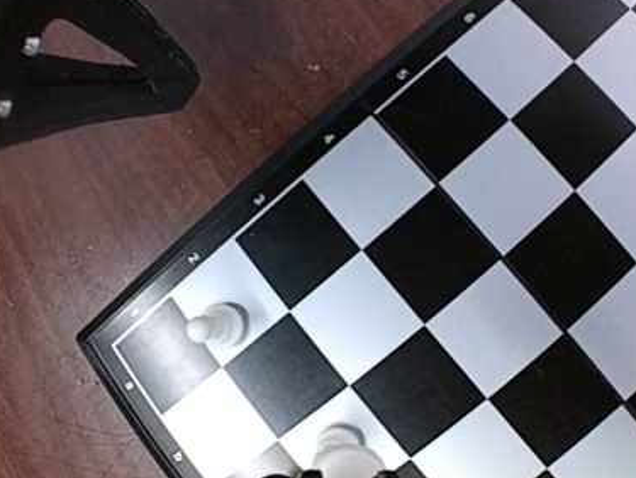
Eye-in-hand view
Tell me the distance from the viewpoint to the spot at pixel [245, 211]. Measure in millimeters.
198 mm
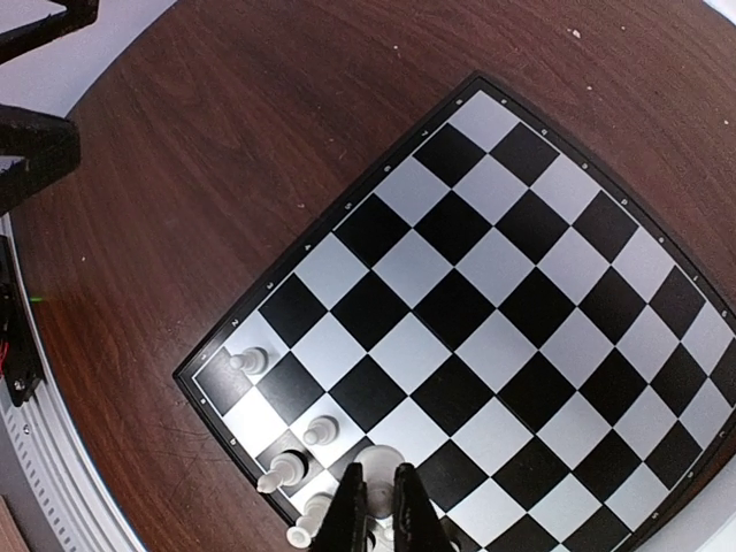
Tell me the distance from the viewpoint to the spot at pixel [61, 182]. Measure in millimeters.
313 mm
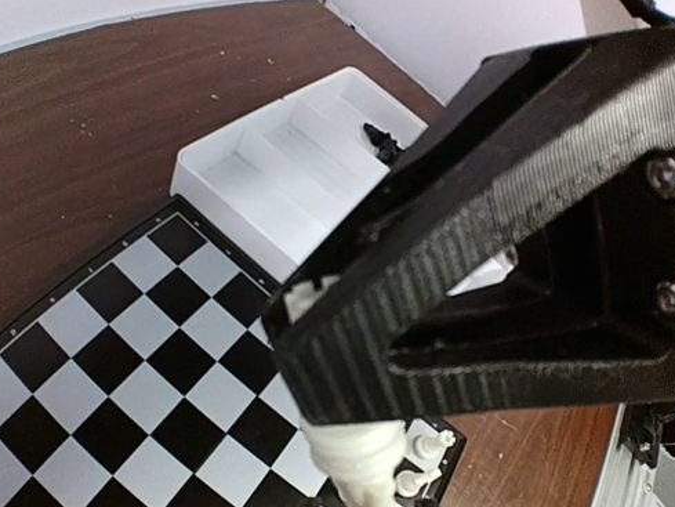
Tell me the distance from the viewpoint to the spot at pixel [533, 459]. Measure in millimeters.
350 mm
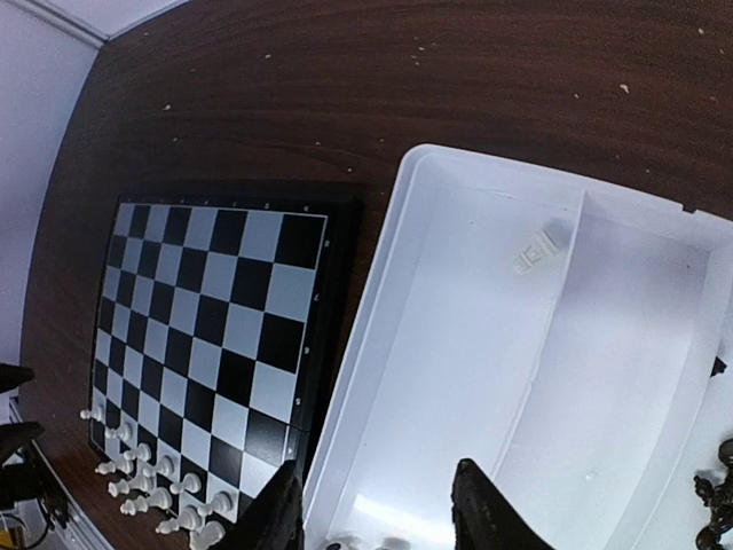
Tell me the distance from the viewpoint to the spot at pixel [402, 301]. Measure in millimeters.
210 mm
